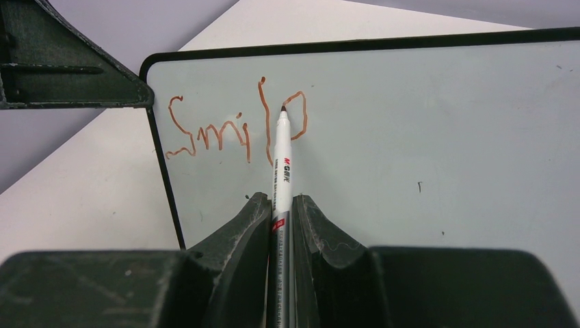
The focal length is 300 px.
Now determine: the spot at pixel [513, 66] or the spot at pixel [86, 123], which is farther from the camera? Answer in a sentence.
That would be the spot at pixel [86, 123].
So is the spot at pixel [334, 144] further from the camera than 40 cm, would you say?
no
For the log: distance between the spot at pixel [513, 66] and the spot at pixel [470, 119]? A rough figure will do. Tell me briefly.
Looks like 3 cm.
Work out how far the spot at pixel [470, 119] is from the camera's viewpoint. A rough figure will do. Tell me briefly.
Around 16 cm.
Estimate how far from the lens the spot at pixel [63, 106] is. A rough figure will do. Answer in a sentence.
It's roughly 18 cm from the lens.
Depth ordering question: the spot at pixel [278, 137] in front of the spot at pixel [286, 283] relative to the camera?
no
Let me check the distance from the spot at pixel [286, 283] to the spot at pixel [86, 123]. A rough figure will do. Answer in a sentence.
It comes to 55 cm.
